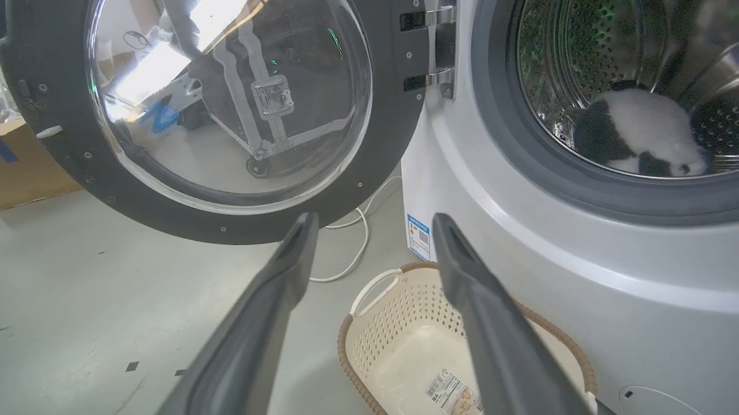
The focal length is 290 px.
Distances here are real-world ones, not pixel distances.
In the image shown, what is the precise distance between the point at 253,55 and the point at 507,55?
32.6 centimetres

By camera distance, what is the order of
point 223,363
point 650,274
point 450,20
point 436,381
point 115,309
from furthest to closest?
point 115,309
point 436,381
point 450,20
point 650,274
point 223,363

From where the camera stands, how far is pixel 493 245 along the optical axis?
1.551 ft

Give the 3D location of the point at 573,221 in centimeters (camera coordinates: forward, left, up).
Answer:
(35.9, -25.9, 0.8)

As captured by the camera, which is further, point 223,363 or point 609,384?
point 609,384

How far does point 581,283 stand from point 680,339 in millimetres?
111

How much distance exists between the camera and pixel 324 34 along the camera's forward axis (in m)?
0.348

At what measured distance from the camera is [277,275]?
0.351ft

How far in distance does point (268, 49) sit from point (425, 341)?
0.548 metres

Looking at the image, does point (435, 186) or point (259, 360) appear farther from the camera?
point (435, 186)

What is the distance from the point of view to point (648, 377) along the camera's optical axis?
0.343 metres

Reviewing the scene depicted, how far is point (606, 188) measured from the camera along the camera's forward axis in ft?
1.046

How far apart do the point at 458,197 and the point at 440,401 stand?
0.352 m

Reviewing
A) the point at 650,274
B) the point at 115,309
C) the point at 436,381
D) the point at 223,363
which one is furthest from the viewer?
the point at 115,309

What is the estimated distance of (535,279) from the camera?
1.409 ft

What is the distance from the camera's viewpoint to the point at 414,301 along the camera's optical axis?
55.0 cm

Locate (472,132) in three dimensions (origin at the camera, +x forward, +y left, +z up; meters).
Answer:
(0.439, -0.157, 0.148)

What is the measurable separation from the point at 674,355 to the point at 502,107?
0.365 metres

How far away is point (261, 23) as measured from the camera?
1.060 feet

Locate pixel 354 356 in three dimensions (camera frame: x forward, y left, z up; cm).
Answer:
(44.0, 2.6, -20.1)

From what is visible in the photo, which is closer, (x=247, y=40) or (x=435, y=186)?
(x=247, y=40)

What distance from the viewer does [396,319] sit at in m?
0.540

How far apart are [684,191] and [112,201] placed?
637 mm
